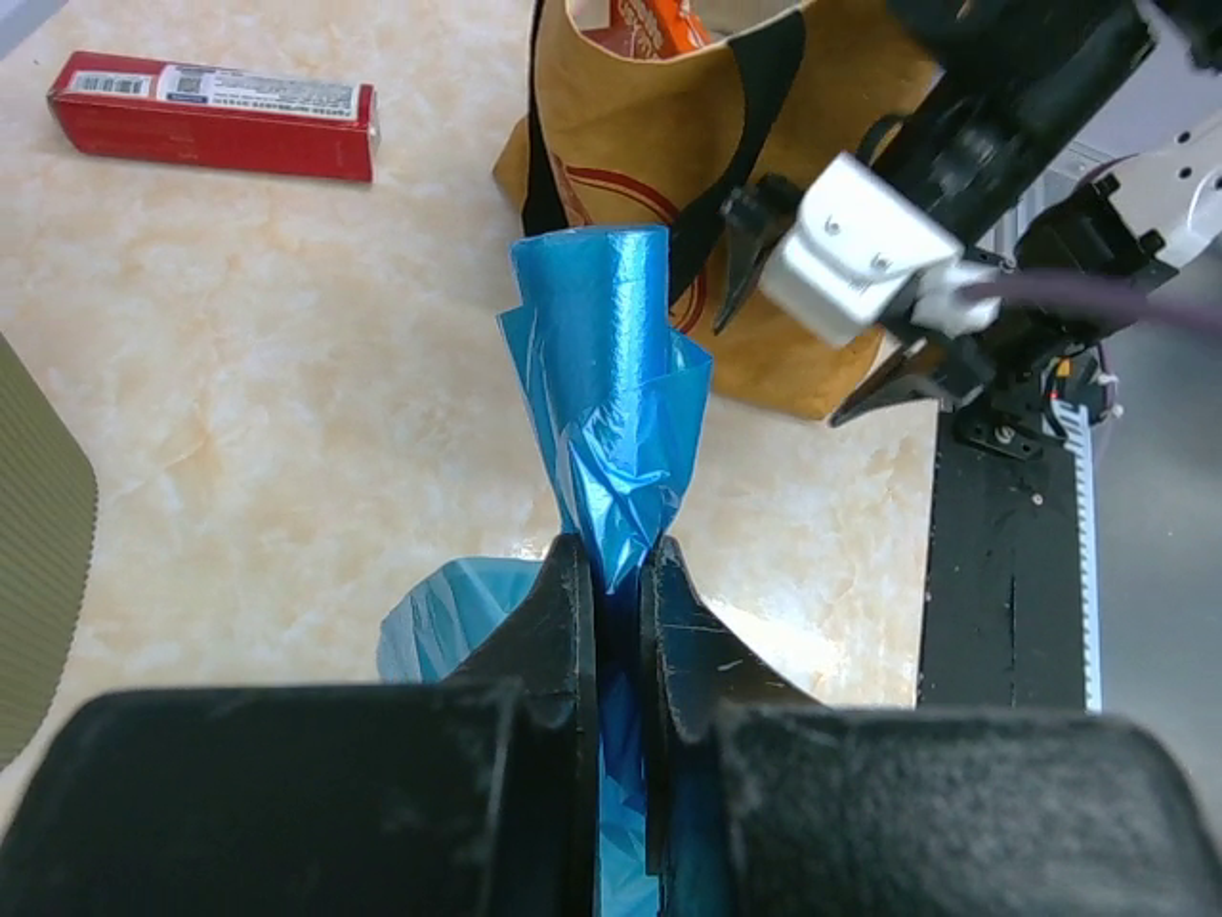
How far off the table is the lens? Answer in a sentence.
The camera is 420 millimetres above the table.

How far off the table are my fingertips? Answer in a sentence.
The tool tip's height over the table is 281 millimetres.

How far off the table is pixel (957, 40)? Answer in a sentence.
Relative to the table, the height of pixel (957, 40) is 292 millimetres.

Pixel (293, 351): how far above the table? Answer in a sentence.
Pixel (293, 351) is 0 millimetres above the table.

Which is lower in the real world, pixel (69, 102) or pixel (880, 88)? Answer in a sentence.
Of pixel (69, 102) and pixel (880, 88), pixel (69, 102) is lower.

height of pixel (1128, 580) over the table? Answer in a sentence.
Measured up from the table, pixel (1128, 580) is at 0 millimetres.

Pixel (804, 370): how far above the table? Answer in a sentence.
Relative to the table, the height of pixel (804, 370) is 40 millimetres.

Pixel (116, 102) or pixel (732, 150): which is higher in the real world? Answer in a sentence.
Of pixel (116, 102) and pixel (732, 150), pixel (732, 150) is higher.

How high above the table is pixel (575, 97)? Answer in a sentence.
Pixel (575, 97) is 201 millimetres above the table.

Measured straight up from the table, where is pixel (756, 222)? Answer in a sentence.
Pixel (756, 222) is 203 millimetres above the table.

